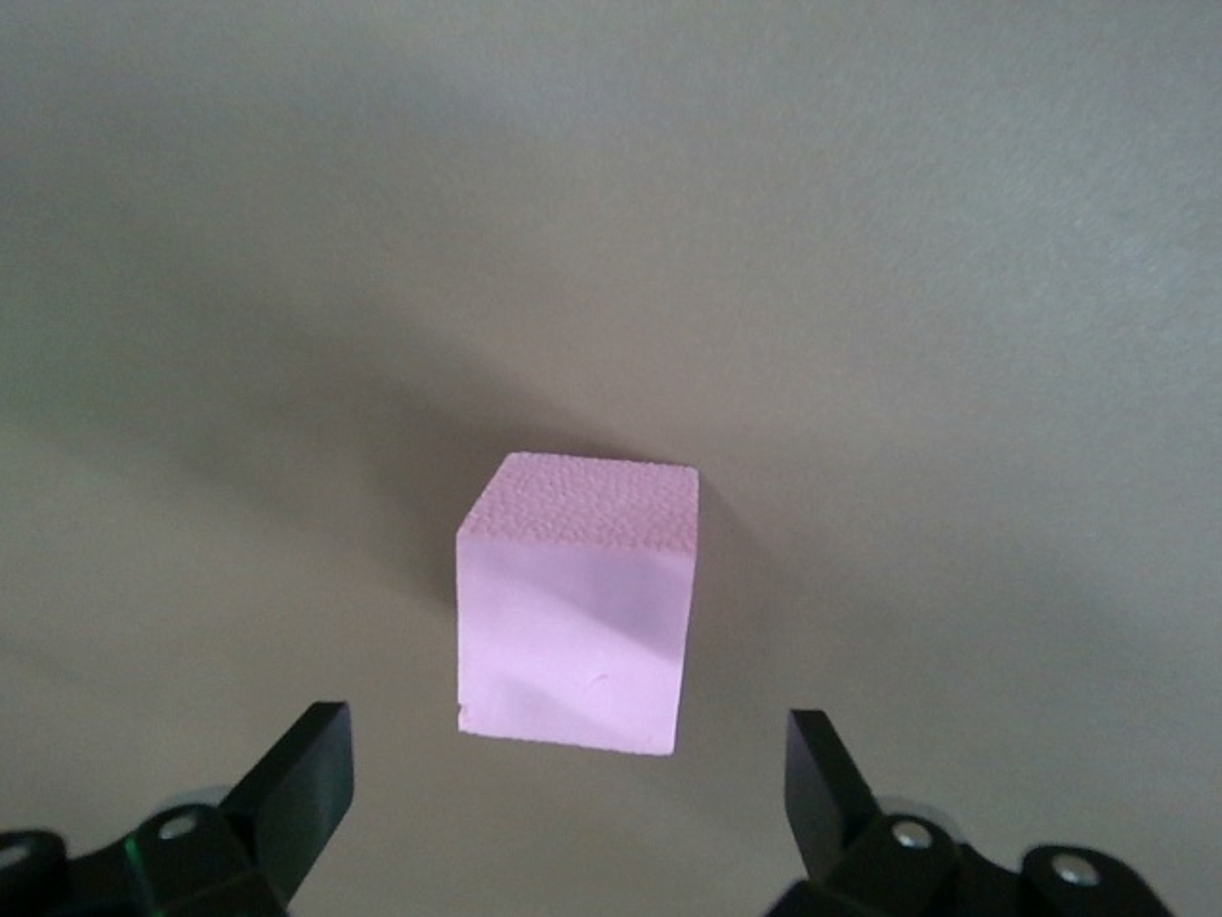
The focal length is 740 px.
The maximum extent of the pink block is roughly 0.081 metres.
